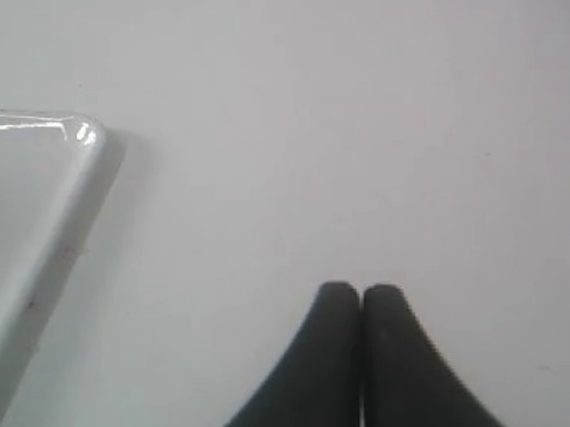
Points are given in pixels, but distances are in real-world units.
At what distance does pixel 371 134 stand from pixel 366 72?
0.265 ft

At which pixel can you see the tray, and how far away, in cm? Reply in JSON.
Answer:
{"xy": [47, 228], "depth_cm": 39.6}

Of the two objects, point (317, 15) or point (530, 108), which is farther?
point (317, 15)

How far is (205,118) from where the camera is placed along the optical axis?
48.4 centimetres

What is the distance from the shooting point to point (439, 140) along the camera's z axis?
464 mm

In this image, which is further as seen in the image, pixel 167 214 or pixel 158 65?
pixel 158 65

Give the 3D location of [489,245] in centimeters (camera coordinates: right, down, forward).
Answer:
(11.0, 1.7, 38.6)

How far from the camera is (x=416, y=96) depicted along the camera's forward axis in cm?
50.4

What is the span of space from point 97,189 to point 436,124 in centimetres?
21.8

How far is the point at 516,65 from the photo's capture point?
0.54m

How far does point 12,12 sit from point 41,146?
0.20 m

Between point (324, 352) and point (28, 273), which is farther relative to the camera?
point (28, 273)

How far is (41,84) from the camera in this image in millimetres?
514

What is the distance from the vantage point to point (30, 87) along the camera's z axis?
51.0 cm

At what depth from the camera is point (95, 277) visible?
37.4cm

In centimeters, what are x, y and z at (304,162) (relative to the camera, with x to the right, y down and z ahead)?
(1.2, -3.1, 44.7)

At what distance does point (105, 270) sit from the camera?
378 mm

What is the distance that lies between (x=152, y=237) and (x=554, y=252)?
0.702 feet
